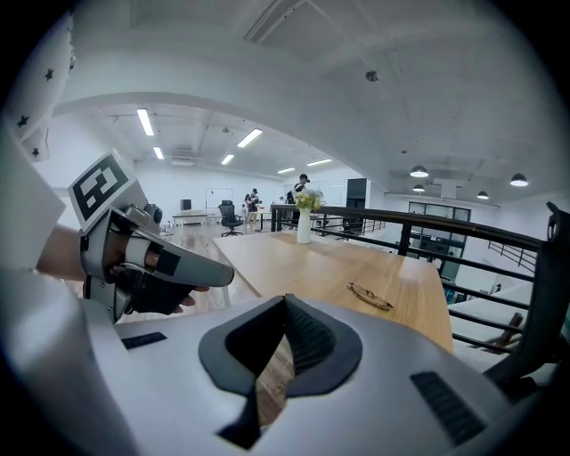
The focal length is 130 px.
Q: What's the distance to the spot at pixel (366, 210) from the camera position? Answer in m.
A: 0.922 meters
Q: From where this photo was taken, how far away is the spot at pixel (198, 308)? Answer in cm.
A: 108.3 centimeters
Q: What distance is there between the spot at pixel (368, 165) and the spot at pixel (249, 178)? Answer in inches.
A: 182.1 inches
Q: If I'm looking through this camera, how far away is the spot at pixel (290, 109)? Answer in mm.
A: 1610 millimeters
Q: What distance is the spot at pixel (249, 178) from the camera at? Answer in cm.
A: 564.7 centimeters
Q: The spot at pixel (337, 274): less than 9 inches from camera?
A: No
